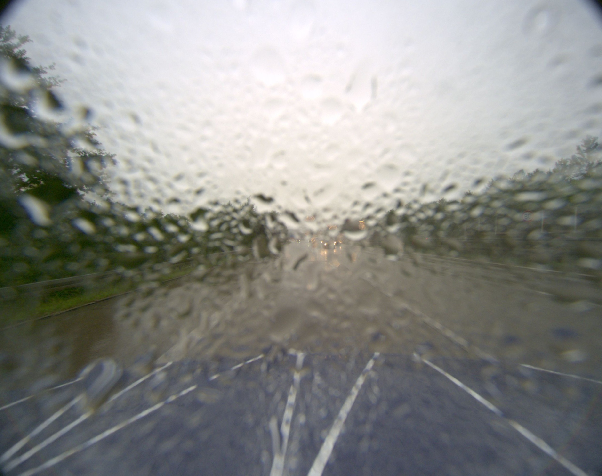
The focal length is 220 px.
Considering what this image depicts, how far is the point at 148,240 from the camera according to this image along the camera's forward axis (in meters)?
42.3

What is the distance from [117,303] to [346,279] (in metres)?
7.43

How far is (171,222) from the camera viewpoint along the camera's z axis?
172ft

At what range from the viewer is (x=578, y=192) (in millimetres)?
30433

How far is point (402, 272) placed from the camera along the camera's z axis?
948 cm

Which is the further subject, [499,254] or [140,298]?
[499,254]

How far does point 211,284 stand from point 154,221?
44.1 m

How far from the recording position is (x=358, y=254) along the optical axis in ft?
68.2

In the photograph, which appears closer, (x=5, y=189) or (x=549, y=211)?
(x=5, y=189)

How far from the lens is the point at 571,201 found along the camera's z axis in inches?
1210

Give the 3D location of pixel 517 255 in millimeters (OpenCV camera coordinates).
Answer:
(11161, 906, 11299)

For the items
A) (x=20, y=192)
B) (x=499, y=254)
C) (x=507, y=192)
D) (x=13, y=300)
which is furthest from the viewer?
(x=507, y=192)

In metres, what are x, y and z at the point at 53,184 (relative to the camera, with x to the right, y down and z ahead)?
(-9.87, -2.11, 8.93)

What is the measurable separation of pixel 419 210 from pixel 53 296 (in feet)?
251

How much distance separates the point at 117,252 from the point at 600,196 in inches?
2585

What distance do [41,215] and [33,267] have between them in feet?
6.42

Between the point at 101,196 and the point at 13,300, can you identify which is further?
the point at 101,196

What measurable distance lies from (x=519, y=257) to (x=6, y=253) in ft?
74.6

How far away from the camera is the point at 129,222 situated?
4270cm

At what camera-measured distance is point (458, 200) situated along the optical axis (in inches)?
2352

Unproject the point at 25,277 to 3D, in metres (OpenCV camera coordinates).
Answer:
(-9.46, 1.37, 7.61)

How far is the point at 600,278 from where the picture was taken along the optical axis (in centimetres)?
778

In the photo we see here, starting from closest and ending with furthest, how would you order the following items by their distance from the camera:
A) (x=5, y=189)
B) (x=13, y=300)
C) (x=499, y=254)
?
(x=13, y=300) → (x=5, y=189) → (x=499, y=254)
